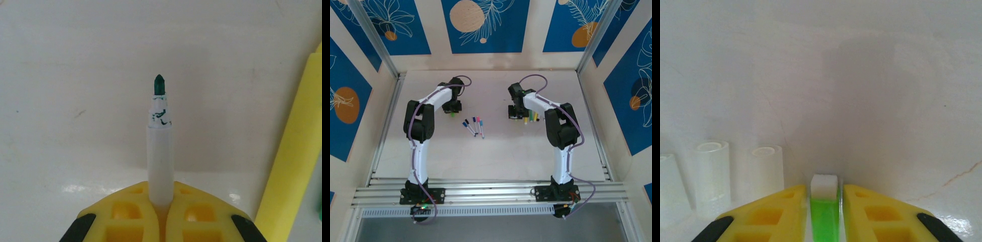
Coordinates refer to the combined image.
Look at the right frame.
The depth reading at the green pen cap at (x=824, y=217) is 85 mm.
